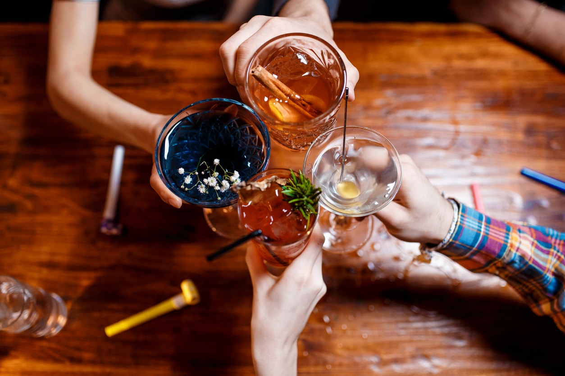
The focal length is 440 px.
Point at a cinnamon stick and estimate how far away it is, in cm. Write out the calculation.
Pixel: (284, 92)
Opposite edges: (252, 69), (317, 115)
Apparent size = √((317 - 252)² + (115 - 69)²) = 80 px
Physical size ≈ 7.0 cm
Depth = focal length · physical size / apparent size = 440 · 7.0 / 80 = 38.5 cm
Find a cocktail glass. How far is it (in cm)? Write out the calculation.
Pixel: (212, 158)
Opposite edges: (209, 225), (216, 98)
Apparent size = √((216 - 209)² + (225 - 98)²) = 127 px
Physical size ≈ 11.9 cm
Depth = focal length · physical size / apparent size = 440 · 11.9 / 127 = 41.2 cm
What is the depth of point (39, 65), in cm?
57.6
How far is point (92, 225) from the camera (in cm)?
52.5
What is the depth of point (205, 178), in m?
0.399
